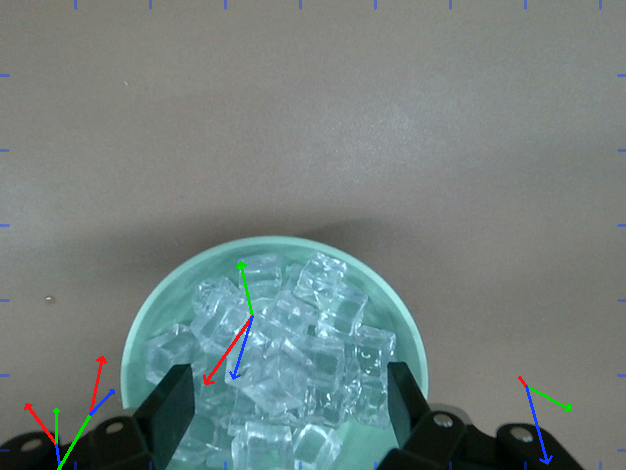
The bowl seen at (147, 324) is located 6.7cm from the end effector's fingertips.
